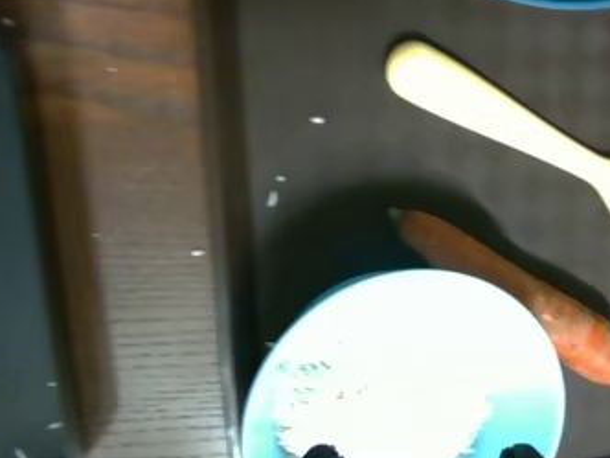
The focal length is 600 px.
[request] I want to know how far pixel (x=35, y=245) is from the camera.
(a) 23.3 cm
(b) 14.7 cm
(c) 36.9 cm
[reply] (a) 23.3 cm
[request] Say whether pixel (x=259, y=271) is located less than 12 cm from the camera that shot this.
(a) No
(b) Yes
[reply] (a) No
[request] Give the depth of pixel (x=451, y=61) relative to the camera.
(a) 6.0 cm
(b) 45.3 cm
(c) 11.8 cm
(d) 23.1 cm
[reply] (d) 23.1 cm
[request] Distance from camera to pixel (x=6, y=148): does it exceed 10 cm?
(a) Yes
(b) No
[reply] (a) Yes
